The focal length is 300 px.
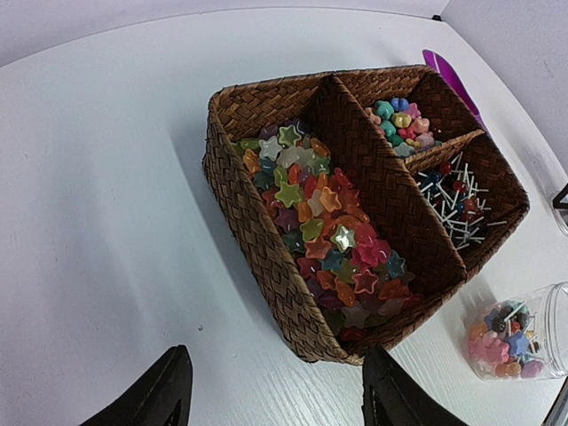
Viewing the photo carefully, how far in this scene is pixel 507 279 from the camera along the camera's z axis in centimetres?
27.9

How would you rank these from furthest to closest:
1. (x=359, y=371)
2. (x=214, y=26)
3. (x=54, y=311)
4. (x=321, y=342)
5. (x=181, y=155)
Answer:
(x=214, y=26) > (x=181, y=155) > (x=359, y=371) > (x=54, y=311) > (x=321, y=342)

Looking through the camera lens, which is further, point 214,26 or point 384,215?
point 214,26

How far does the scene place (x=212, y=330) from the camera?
7.68 inches

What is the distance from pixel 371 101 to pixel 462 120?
0.104 m

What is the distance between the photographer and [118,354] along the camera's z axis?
0.562ft

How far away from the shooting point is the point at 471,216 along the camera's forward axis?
0.865ft

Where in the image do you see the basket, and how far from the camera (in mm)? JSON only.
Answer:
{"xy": [267, 240], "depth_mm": 163}

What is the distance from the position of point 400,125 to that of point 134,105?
277mm

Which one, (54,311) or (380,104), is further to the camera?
(380,104)

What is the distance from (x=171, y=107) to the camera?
268mm

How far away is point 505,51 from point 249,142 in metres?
0.702

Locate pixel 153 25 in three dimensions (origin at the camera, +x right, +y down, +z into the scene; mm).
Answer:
(-157, -235, 318)

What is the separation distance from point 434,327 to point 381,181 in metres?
0.145

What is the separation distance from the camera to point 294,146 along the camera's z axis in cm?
25.3

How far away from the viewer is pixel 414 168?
0.772 ft

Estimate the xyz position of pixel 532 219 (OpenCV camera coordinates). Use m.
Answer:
(0.387, 0.018, 0.339)

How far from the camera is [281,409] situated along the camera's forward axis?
0.181 meters
